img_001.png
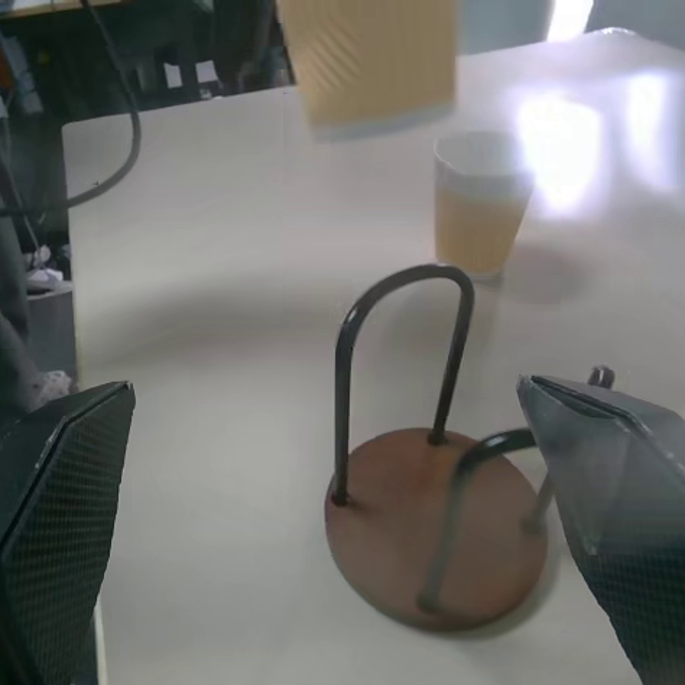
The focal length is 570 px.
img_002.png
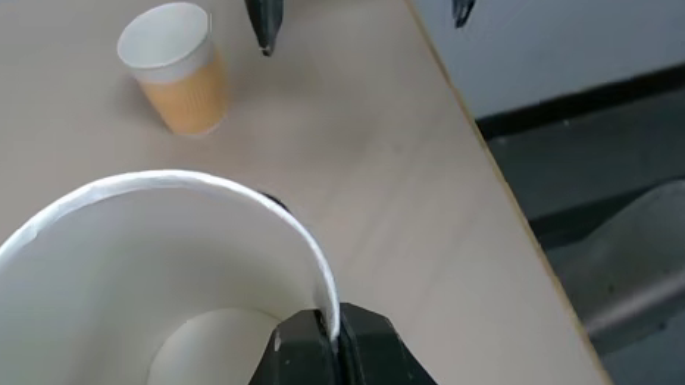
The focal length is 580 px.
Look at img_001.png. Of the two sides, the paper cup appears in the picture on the right.
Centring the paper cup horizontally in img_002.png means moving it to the right.
